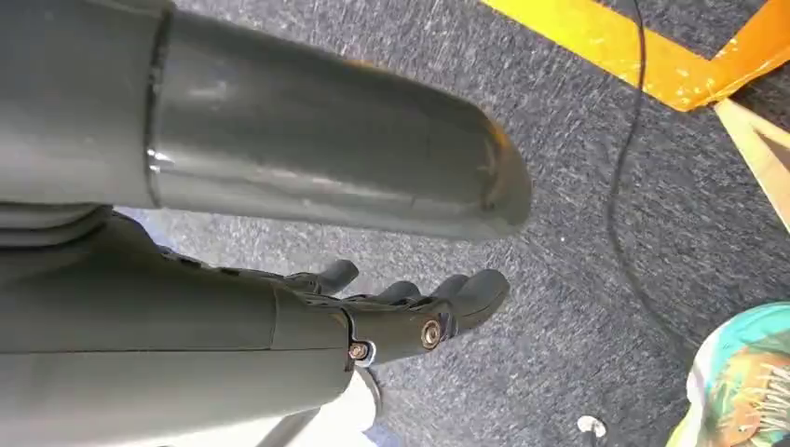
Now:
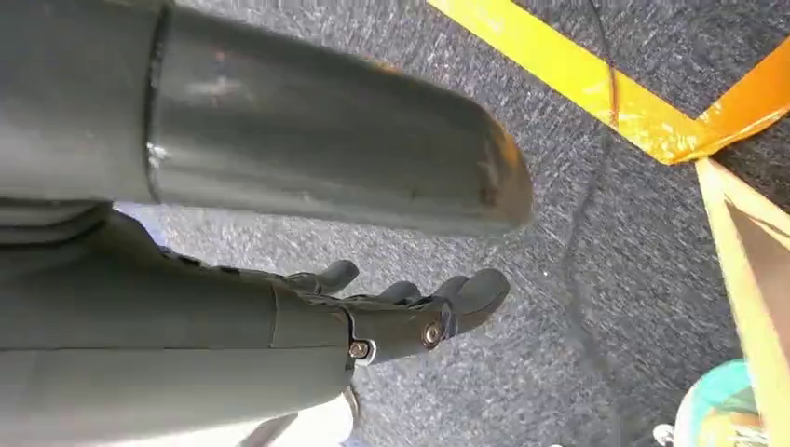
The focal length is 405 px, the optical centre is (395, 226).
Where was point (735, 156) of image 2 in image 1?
[756, 95]
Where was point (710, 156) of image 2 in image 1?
[729, 97]
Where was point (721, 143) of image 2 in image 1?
[740, 82]
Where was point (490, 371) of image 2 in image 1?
[513, 345]
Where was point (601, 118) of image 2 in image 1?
[610, 70]
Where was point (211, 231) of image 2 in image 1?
[219, 230]
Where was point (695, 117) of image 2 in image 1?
[711, 57]
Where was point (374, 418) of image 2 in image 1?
[397, 404]
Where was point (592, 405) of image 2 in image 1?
[620, 371]
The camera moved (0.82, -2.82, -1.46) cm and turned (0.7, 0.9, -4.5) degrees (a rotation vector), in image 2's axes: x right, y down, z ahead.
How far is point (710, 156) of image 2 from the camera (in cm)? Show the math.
Match in image 1: (729, 97)
Lens distortion: small
With the camera's turn undone = (729, 97) rotated by (-0.7, -0.9, 4.5) degrees = (726, 130)
Disparity in y = 130 − 156 = -26 px
Pixels from centre = 130 − 226 = -96 px
Depth = (focal length × move down − pixels from centre × move ahead) / disparity = (405 × (-2.82) − (-96) × (-1.46)) / (-26) = (-1142.1 − 140.16) / (-26) = -1282.26 / (-26) = 49.3 cm
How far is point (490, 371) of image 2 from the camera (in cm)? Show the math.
Match in image 1: (513, 345)
Lens distortion: small
With the camera's turn undone = (513, 345) rotated by (-0.7, -0.9, 4.5) degrees = (497, 359)
Disparity in y = 359 − 371 = -12 px
Pixels from centre = 359 − 226 = 133 px
Depth = (focal length × move down − pixels from centre × move ahead) / disparity = (405 × (-2.82) − 133 × (-1.46)) / (-12) = (-1142.1 − (-194.18)) / (-12) = -947.92 / (-12) = 79.0 cm
